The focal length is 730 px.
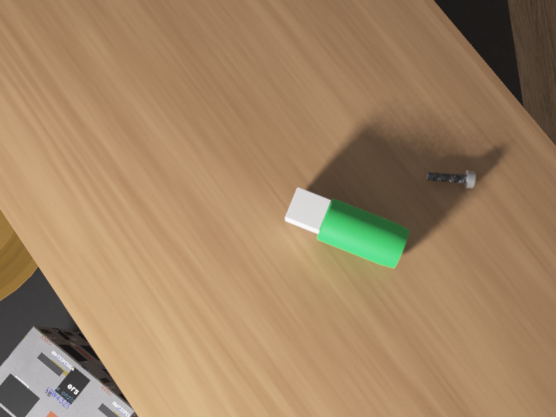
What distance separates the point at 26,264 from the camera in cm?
67.5

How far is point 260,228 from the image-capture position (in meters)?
0.315

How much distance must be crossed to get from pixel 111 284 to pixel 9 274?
407 millimetres

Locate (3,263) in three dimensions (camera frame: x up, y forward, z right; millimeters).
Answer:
(-52, 684, -256)

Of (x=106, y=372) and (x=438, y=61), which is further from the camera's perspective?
(x=106, y=372)

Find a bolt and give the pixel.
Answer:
[453,178]

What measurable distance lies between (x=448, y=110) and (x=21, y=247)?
19.16 inches

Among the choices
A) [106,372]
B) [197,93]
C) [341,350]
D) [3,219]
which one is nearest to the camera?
[341,350]

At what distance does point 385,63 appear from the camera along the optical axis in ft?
1.080

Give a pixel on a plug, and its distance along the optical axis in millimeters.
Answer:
(348, 228), 295 millimeters

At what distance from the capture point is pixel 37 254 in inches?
12.35

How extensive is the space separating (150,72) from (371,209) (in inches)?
4.57

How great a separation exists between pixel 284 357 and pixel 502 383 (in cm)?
9.0

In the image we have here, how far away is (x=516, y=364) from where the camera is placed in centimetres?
30.3

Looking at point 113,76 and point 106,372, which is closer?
point 113,76

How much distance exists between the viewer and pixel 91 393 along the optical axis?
51.0 centimetres

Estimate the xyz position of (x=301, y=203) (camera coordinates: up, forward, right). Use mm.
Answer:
(2, 299, 9)

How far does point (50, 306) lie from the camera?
0.685 meters

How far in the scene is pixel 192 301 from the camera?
1.015 feet
